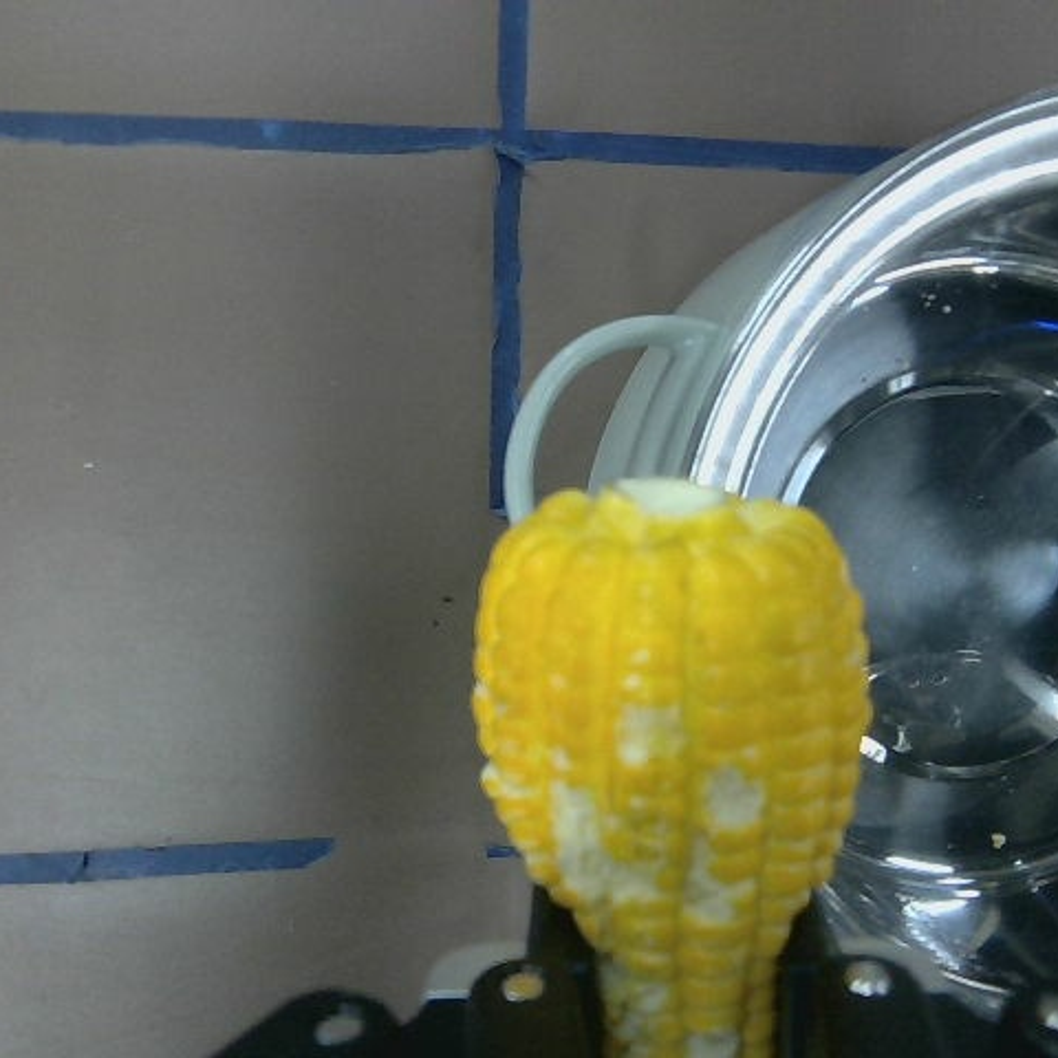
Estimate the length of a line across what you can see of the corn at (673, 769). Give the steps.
True size ≈ 5.0 cm
Edges: (483, 769), (858, 769)
Size in the image = 858 − 483 = 375 px
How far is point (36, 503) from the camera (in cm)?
33.0
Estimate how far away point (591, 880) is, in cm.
12.9
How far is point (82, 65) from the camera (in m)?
0.325
